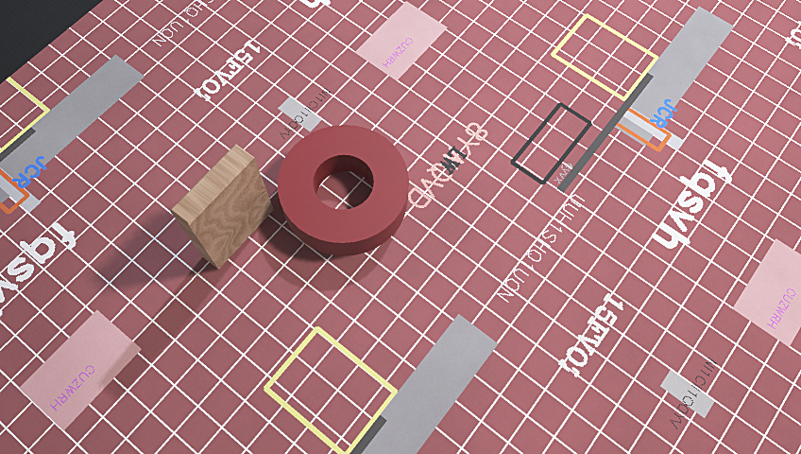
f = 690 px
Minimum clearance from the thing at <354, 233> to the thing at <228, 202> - 0.5 cm
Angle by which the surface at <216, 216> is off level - 90°
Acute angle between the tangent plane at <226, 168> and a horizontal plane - 0°
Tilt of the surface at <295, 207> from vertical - 90°
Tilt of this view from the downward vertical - 23°
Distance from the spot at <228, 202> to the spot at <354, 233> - 6.5 cm
